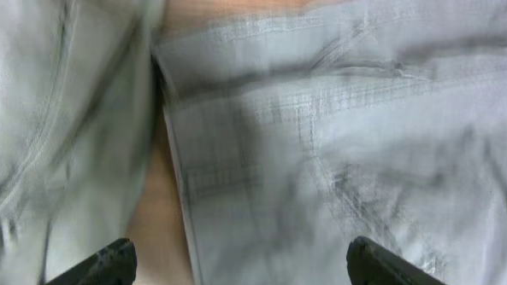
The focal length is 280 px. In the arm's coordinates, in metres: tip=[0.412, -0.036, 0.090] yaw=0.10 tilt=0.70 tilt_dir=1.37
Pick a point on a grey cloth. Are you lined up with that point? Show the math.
Grey cloth: pixel (340, 110)
Going straight down, the gripper lands at: (205, 231)
Offset right in the image ≈ 0.105 m
Offset up in the image ≈ 0.096 m
Image right, in the arm's axes = (cos(yaw), sin(yaw)) = (cos(0.10), sin(0.10)) = (0.995, 0.100)
Image up, in the arm's axes = (-sin(yaw), cos(yaw)) = (-0.100, 0.995)
Move = offset right * image right + offset up * image up = 0.105 * (0.995, 0.100) + 0.096 * (-0.100, 0.995) = (0.095, 0.106) m
New position = tip + move = (0.412, -0.036) + (0.095, 0.106) = (0.507, 0.070) m
Length of the move = sqrt(0.095^2 + 0.106^2) = 0.142 m
Lined up (within 0.02 m)? 0.142 >= 0.02, so no
